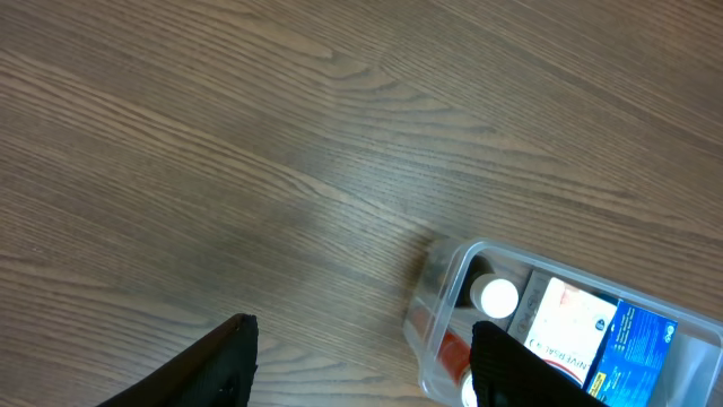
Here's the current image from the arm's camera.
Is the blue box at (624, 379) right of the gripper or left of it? Measured against the claw, the blue box at (624, 379) lies right.
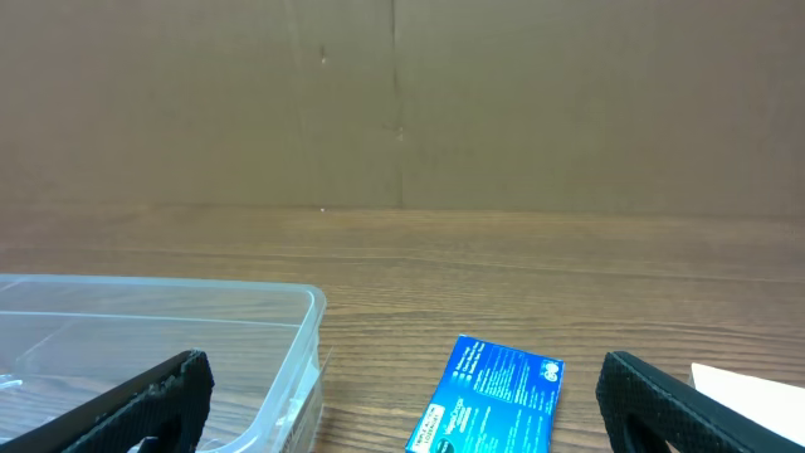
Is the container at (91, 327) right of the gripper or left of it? Measured against the claw, the container at (91, 327) lies left.
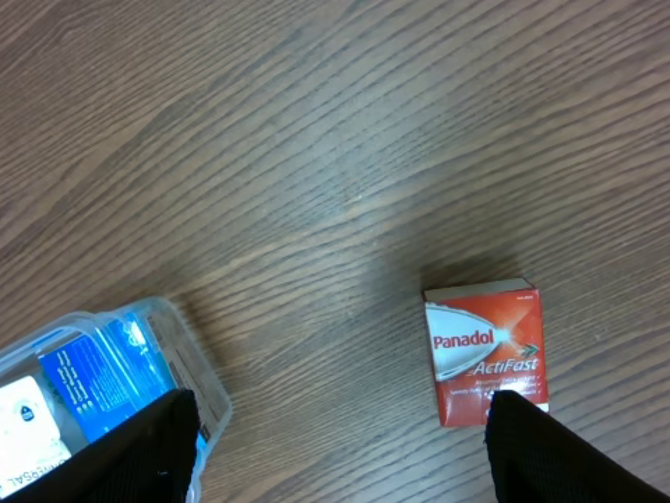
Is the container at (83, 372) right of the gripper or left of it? Measured against the claw, the container at (83, 372) lies left.
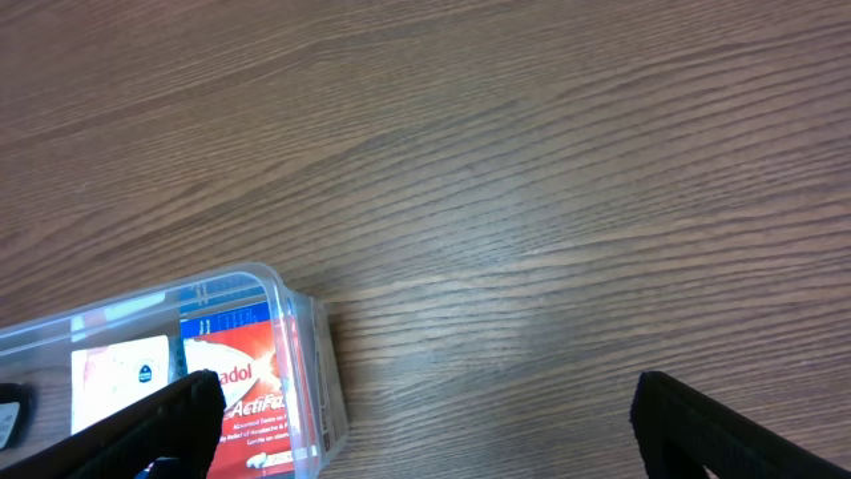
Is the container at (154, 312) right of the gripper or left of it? Measured against the claw, the container at (154, 312) lies left.
